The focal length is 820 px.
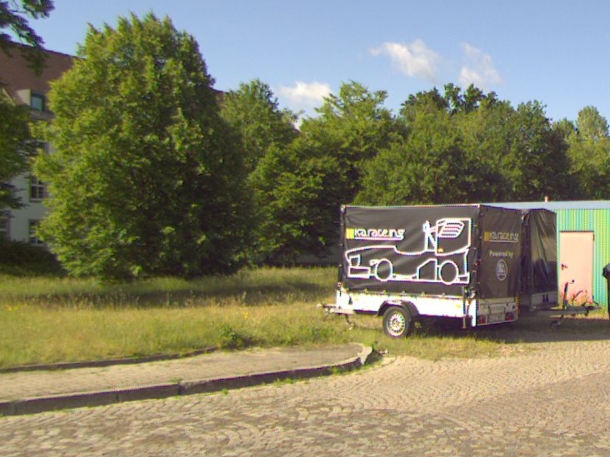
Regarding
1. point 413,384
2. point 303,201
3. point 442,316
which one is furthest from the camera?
point 303,201

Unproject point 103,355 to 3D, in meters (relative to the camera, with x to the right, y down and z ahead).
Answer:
(-2.50, 1.59, 11.54)

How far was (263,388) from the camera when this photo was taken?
9.70 m

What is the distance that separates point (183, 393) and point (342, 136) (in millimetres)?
64473

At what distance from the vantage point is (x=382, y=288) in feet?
49.8

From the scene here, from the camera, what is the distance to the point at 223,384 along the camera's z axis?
10.3 metres

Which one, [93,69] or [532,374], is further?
[93,69]

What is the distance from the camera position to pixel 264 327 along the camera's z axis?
43.7 feet

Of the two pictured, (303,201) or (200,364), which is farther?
(303,201)

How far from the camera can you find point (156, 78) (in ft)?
137

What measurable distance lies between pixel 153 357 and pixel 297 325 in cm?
267

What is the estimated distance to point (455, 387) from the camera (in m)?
8.97

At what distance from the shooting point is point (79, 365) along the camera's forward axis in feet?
36.2

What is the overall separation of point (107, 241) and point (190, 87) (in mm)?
7968

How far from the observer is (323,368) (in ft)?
36.5

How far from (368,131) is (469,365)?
6590 cm

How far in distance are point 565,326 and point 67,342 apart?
8773mm

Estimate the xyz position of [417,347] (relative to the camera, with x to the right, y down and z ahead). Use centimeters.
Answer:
(171, 175, 1250)

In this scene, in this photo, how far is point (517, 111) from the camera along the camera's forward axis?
59632 mm

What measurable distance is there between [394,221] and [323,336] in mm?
2686

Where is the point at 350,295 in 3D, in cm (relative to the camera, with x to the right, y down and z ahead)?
(87, 121, 1558)

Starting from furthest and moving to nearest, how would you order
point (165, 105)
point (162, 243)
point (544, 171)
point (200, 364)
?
point (544, 171), point (165, 105), point (162, 243), point (200, 364)

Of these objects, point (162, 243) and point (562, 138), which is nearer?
point (162, 243)
